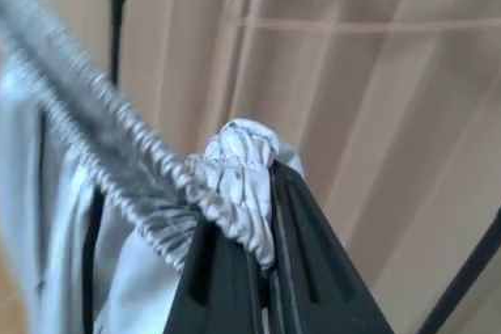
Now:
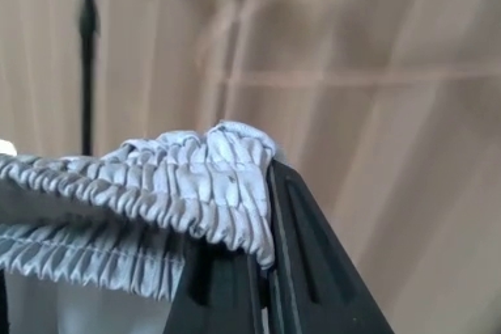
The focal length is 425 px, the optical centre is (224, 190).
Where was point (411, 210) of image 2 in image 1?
[410, 162]
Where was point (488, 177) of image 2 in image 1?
[479, 129]
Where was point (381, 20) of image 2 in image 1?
out of view
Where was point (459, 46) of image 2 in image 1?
[455, 8]
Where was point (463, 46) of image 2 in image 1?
[458, 8]
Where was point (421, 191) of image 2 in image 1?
[420, 145]
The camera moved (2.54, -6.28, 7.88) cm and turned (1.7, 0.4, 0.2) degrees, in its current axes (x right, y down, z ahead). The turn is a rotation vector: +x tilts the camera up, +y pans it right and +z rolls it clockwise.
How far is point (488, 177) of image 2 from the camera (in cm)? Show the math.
Same point in image 1: (479, 129)
Lens distortion: small
Corrected for the turn = (479, 129) rotated by (-1.7, -0.4, -0.2) degrees = (474, 141)
Parallax in y = 141 - 177 = -36 px
Pixels from centre = 141 - 190 = -49 px
Depth = (focal length * move down - pixels from centre * move ahead) / parallax = (425 * (-6.28) - (-49) * 7.88) / (-36) = (-2669 - (-386.12)) / (-36) = -2282.88 / (-36) = 63.4 cm
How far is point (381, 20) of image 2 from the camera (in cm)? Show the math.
Same point in image 1: out of view, so can't triangulate
Depth: about 61.3 cm
